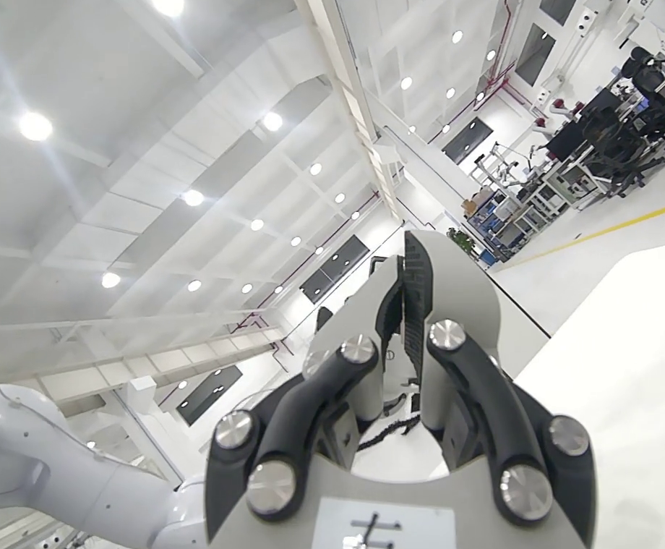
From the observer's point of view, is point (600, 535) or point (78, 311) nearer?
point (600, 535)

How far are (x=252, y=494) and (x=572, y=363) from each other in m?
0.547

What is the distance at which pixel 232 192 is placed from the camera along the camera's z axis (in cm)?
466.1

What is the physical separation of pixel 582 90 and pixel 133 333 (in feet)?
26.727

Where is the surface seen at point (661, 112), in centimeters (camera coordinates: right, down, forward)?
(351.4, -173.3, 304.3)

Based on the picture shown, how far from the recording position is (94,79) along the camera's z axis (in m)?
2.709

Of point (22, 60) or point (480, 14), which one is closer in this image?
point (22, 60)

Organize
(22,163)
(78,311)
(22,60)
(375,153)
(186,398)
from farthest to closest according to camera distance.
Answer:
(186,398) → (375,153) → (78,311) → (22,163) → (22,60)

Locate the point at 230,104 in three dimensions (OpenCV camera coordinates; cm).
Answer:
(-96.2, -161.5, 335.9)

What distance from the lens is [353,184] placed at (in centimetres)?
651.0

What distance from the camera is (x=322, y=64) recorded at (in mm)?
3625

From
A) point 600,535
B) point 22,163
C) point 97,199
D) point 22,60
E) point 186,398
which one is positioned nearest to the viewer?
point 600,535

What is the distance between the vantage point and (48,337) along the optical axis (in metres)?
4.436

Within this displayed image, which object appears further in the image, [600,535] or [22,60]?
[22,60]

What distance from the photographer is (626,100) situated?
139.06 inches

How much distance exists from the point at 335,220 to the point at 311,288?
1377mm

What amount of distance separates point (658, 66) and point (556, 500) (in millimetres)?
4803

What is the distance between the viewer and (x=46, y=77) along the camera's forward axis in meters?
2.494

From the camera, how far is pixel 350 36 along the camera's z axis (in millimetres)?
3476

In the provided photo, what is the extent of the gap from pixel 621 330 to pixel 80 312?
5316 mm

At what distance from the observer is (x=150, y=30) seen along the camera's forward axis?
2610mm

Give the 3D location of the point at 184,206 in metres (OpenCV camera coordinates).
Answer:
(-1.718, -0.801, 4.310)

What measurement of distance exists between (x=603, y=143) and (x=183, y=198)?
16.091ft
